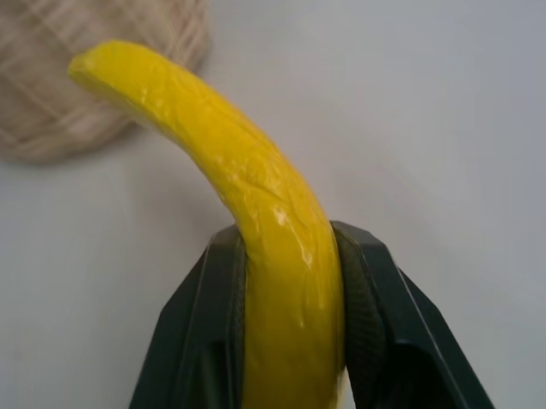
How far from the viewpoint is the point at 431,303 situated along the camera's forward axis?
0.062m

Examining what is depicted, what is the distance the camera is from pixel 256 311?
0.232ft

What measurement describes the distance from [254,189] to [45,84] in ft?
0.494

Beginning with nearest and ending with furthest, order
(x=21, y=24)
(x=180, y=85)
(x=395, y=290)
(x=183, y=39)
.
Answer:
(x=395, y=290) → (x=180, y=85) → (x=21, y=24) → (x=183, y=39)

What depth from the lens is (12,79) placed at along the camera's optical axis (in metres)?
0.158

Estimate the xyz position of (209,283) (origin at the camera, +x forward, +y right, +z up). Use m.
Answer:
(0.062, -0.012, -0.014)

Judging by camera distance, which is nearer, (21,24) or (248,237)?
(248,237)

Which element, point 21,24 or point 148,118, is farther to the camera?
point 21,24

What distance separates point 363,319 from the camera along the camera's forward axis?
0.207ft

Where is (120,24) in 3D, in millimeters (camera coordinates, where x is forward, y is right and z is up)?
(170, -78, 92)

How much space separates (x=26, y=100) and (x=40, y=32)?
0.119 ft

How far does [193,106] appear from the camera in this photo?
88 mm

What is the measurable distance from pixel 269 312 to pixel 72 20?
165 mm

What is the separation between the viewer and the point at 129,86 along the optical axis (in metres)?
0.092

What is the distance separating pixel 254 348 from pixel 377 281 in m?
0.029

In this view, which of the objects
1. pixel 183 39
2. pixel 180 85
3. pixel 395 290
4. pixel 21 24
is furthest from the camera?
pixel 183 39

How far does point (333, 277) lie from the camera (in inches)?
2.88

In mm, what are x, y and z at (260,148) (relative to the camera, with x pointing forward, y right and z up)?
(83, -3, 14)

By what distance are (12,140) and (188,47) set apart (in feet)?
0.369

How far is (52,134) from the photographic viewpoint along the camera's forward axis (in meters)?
0.185

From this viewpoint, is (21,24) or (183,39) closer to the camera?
(21,24)

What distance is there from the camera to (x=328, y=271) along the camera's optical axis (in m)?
0.073

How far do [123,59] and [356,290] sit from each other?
0.287 feet
